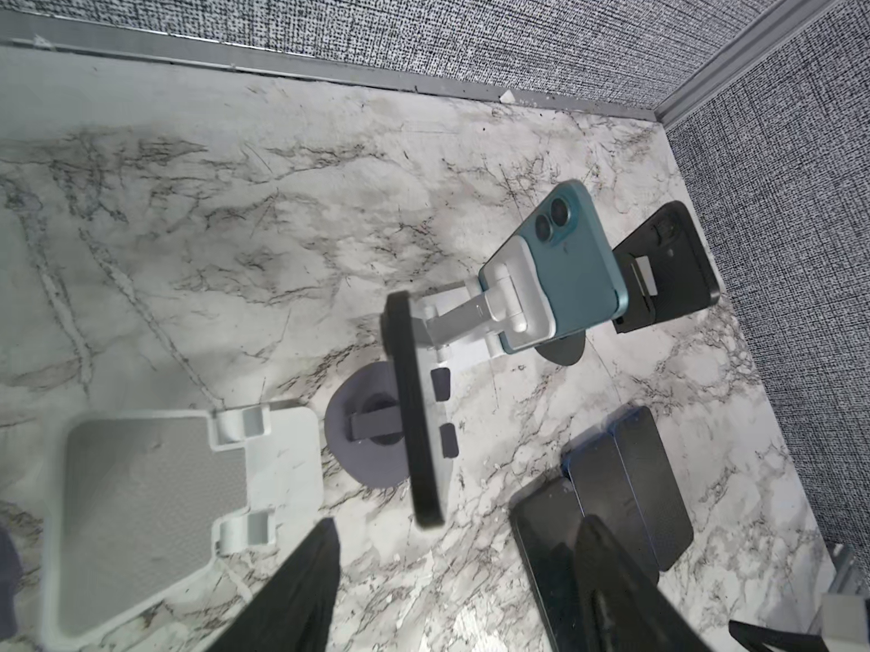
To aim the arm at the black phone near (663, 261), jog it 155 millimeters to the right and 2 millimeters up.
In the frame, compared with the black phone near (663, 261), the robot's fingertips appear lower.
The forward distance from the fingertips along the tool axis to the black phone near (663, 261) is 202 millimeters.
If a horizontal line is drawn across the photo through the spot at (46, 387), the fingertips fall below it.
